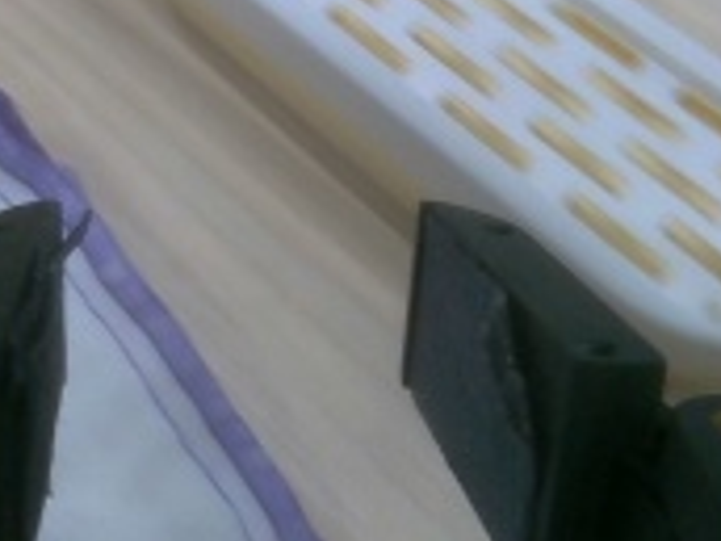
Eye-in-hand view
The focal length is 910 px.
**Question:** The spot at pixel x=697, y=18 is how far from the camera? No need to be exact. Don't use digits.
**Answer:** Twenty-three centimetres

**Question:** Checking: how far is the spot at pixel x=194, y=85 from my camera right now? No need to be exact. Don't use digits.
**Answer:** Twenty centimetres

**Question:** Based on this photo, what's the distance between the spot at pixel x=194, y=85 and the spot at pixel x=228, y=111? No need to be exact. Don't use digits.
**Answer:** One centimetre

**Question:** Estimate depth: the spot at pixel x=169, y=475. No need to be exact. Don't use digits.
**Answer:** Seventeen centimetres

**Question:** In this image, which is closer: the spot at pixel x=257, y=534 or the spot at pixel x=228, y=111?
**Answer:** The spot at pixel x=257, y=534

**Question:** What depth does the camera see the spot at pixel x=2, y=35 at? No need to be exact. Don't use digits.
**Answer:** Twenty centimetres

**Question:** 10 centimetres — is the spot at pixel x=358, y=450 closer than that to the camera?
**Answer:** Nope

